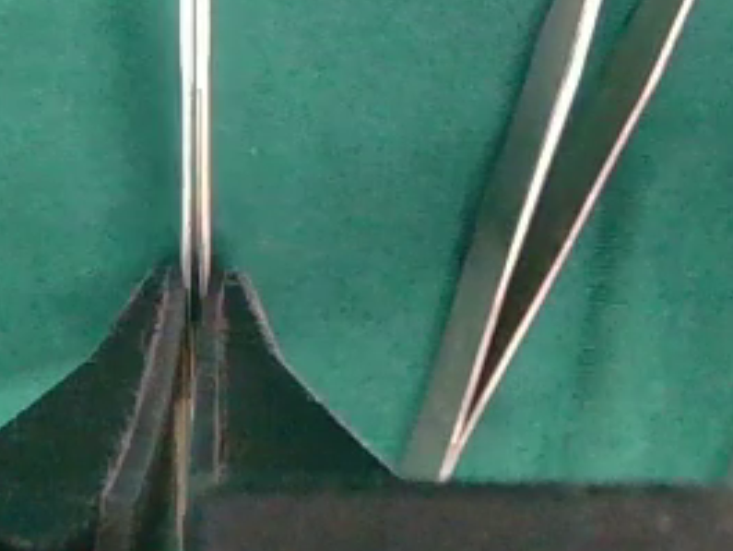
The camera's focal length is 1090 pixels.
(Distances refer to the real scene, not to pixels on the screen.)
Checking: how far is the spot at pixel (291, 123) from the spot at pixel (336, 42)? approximately 1.2 centimeters
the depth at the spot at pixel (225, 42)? approximately 12.9 centimeters
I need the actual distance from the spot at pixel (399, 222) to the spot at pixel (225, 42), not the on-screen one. approximately 3.7 centimeters
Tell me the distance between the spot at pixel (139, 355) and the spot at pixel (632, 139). approximately 7.6 centimeters
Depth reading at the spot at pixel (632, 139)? approximately 15.0 centimeters
